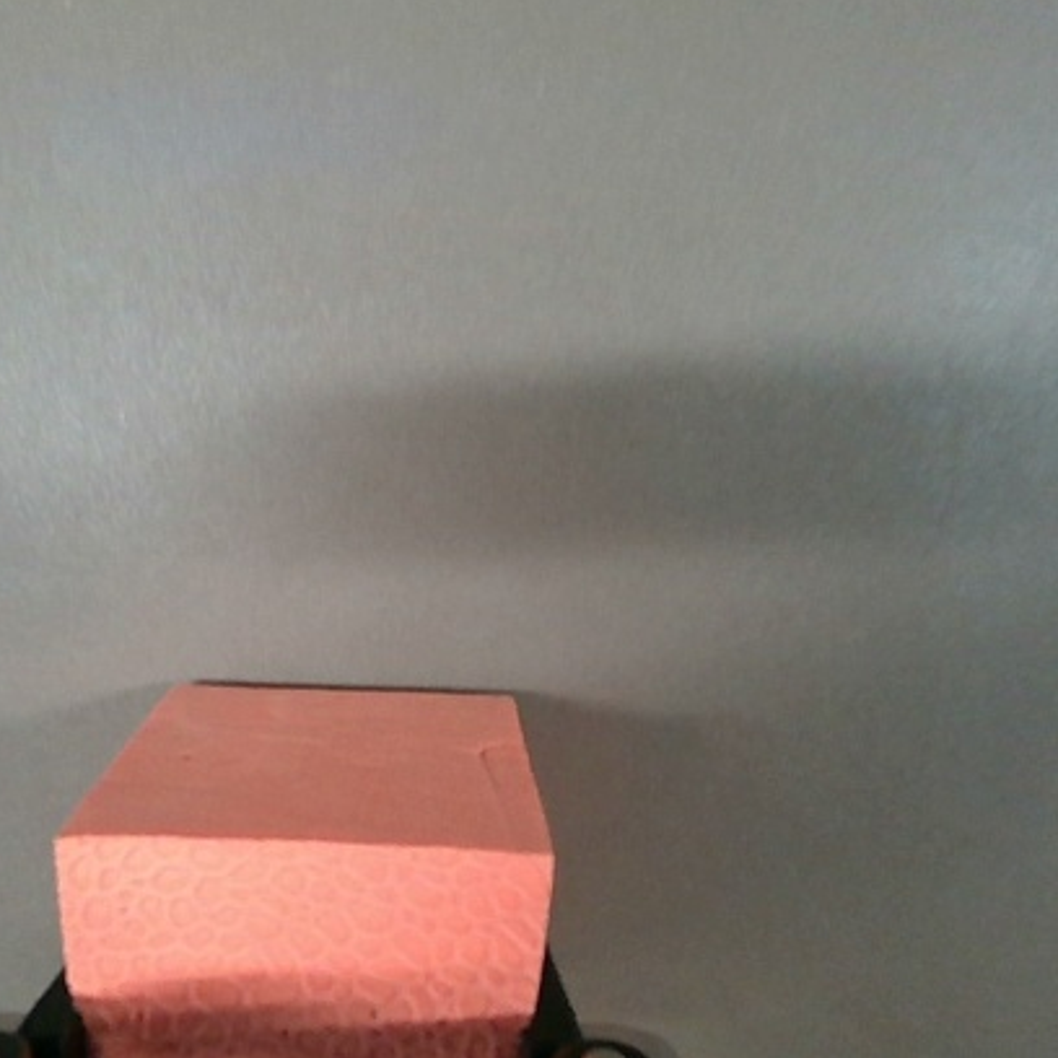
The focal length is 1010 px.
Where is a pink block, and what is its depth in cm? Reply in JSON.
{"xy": [307, 872], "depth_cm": 11.9}
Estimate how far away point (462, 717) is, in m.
0.167
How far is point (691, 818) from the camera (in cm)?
18.3
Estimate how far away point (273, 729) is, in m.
0.155
